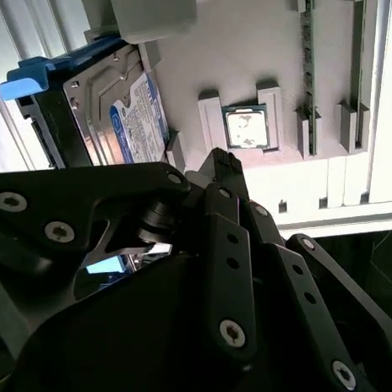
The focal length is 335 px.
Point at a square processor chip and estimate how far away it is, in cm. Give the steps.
Location: (245, 128)
Edge pixels: (244, 106), (247, 148)
Span in the image = √((247 - 244)² + (148 - 106)²) = 42 px
Real span ≈ 3.6 cm
Depth = focal length × real span / span in the image = 335 × 3.6 / 42 = 28.7 cm
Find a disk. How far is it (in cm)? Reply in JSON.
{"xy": [137, 113], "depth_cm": 20.7}
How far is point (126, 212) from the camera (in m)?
0.102
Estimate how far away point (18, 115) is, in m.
0.300
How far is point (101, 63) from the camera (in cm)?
16.3
